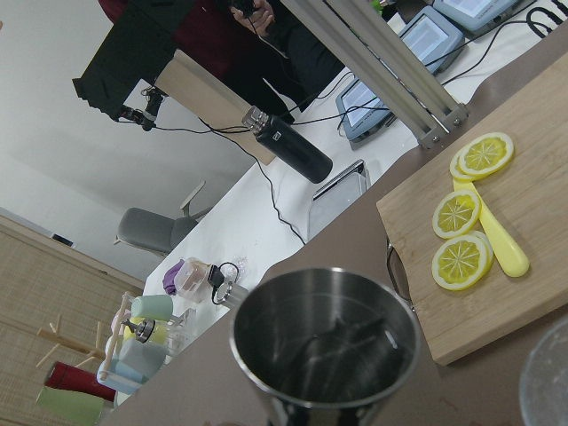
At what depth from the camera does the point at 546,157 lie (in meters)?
0.397

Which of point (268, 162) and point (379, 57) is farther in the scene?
point (268, 162)

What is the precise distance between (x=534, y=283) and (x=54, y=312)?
195.2 centimetres

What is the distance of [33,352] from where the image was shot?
165.2 cm

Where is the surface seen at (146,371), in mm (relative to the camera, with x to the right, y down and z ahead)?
(-305, 346, 916)

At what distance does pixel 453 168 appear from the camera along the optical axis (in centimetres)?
46.9

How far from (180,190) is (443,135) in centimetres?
238.1

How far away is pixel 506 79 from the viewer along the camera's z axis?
508 mm

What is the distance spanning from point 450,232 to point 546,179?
99 millimetres

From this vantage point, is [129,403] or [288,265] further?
[129,403]

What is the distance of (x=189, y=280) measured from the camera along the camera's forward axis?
3.645ft

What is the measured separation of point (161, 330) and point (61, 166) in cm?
205.8

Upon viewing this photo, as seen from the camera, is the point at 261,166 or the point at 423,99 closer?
the point at 423,99

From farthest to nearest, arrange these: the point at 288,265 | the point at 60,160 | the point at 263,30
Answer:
the point at 60,160 → the point at 263,30 → the point at 288,265

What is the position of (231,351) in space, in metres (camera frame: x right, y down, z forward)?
(-0.088, 0.225, 0.681)

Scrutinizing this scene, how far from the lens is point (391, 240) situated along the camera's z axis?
1.638 feet

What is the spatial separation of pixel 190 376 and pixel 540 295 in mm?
598

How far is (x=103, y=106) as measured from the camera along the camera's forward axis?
1.126m

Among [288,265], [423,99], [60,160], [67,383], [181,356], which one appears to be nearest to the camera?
[423,99]

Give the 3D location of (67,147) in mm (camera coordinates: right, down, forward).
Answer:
(-1302, -408, 2481)

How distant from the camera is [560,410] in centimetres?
13.8

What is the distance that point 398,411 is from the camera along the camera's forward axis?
0.398m

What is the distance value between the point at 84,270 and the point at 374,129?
1730 mm
